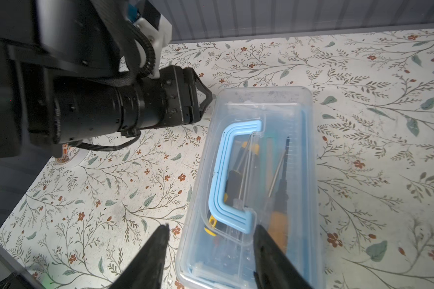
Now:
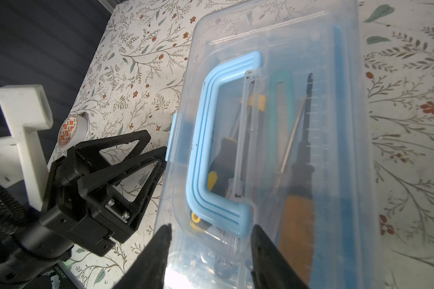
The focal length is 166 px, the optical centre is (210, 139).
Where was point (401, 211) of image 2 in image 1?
[346, 230]
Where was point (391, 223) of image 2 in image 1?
[340, 239]
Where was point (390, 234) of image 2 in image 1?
[340, 246]
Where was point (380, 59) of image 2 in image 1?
[330, 129]
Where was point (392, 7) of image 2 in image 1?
[335, 98]
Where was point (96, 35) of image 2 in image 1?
hidden
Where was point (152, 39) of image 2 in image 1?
hidden
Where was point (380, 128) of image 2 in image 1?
[332, 174]
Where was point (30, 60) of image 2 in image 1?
hidden
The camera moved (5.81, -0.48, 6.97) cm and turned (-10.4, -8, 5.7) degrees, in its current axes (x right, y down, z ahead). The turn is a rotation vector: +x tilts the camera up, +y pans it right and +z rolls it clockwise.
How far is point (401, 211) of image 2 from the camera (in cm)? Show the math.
Match in image 1: (346, 230)
Lens distortion: small, but non-square pixels can throw off triangulation
Depth ≈ 16.2 cm
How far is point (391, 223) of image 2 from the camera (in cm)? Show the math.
Match in image 1: (340, 239)
Lens distortion: small, but non-square pixels can throw off triangulation
Depth ≈ 16.3 cm
